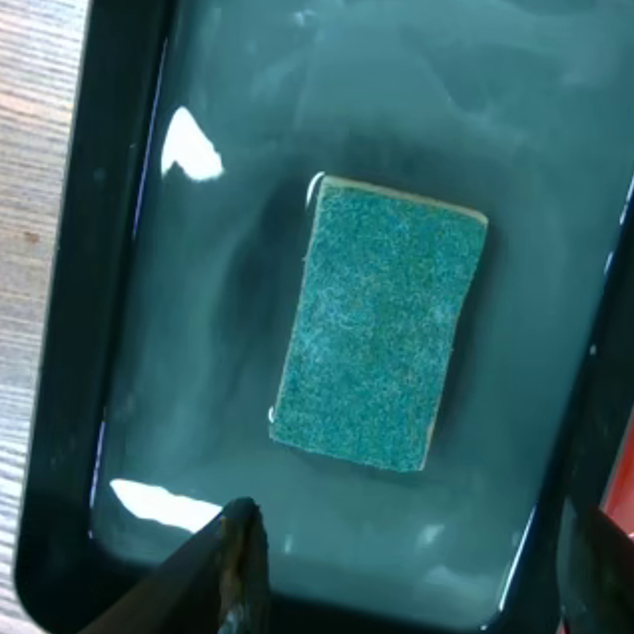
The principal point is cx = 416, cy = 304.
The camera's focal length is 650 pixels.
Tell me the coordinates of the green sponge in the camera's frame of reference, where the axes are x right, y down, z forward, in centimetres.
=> (-0.5, -2.0, 20.4)
